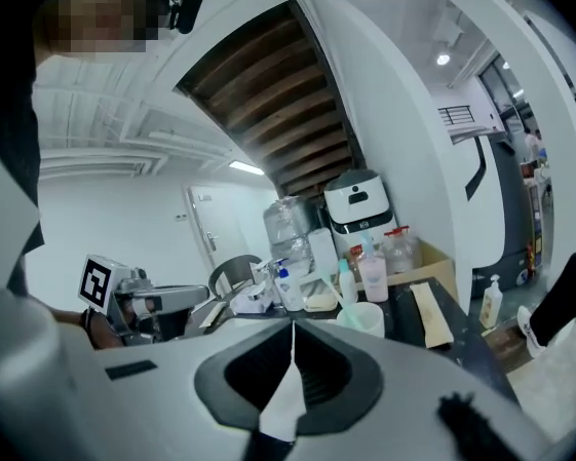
(1) please estimate depth for the spot at 363,206
(Unit: feet) Just the number.
Solution: 3.8
(2) I'd like the distance from the camera to the spot at 189,209. (Unit: feet) Just the number.
Solution: 7.6
(3) Tell me how far into the scene the spot at 201,223 sits, measured from the camera. (Unit: feet) Just the number.
Solution: 8.0
